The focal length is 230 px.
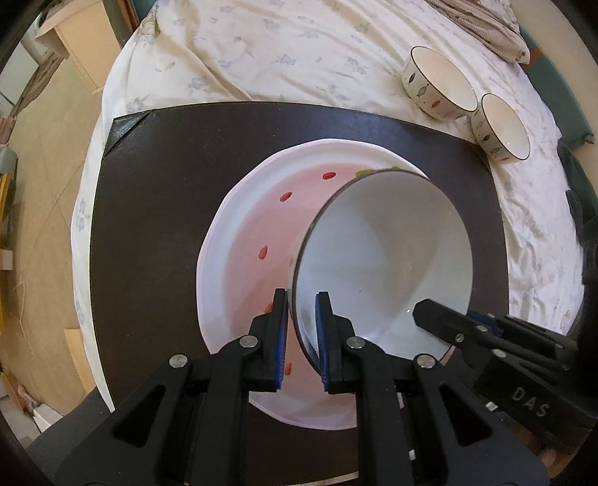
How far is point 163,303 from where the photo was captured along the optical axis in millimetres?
149

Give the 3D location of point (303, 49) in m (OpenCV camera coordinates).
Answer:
(0.004, -0.237, 0.213)

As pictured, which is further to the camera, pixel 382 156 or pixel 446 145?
pixel 446 145

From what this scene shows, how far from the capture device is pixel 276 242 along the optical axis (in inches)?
5.96

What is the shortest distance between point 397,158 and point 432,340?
12.9cm

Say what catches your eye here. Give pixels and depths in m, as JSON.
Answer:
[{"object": "floral sheet", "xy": [262, 49], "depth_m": 0.200}, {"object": "pink strawberry plate", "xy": [247, 239], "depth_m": 0.138}, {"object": "white bowl", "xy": [385, 262], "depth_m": 0.143}, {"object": "dark mat", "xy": [157, 209], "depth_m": 0.158}]

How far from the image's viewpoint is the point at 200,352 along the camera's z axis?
14.9cm

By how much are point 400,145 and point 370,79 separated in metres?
0.100

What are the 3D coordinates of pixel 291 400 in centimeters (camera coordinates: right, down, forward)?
(-0.6, 10.1, 12.0)

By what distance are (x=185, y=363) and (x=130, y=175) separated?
0.174 meters

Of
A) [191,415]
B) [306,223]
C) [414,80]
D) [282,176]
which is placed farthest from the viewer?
[414,80]

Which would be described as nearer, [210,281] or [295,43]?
[210,281]

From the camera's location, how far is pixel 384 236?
137 mm

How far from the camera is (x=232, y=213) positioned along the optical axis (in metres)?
0.126

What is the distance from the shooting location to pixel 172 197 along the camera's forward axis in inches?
6.35

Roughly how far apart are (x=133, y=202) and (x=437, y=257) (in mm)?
235

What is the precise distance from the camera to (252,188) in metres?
0.130

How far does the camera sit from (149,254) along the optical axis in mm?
152
